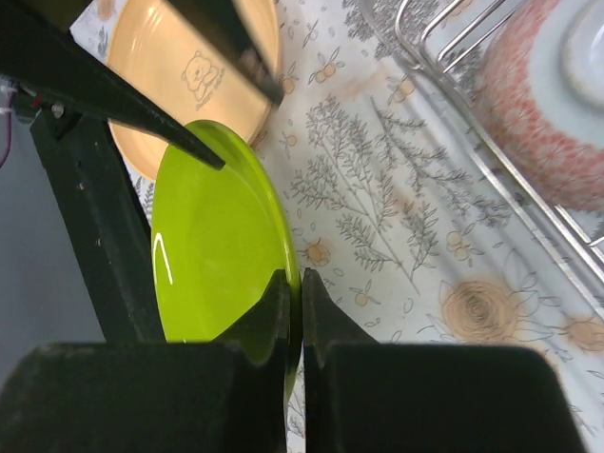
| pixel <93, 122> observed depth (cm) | 42.0 |
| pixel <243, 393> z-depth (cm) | 4.1 |
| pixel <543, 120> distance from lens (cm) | 15.2 |
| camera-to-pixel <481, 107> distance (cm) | 17.8 |
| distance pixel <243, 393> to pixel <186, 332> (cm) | 18.7 |
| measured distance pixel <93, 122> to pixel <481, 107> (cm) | 40.8 |
